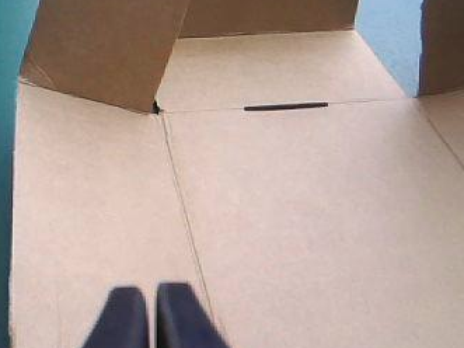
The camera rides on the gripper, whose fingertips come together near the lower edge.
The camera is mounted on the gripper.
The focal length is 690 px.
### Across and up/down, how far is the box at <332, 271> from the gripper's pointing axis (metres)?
You'd move 0.100 metres to the right and 0.117 metres down.

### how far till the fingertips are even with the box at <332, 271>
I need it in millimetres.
Approx. 220 millimetres.

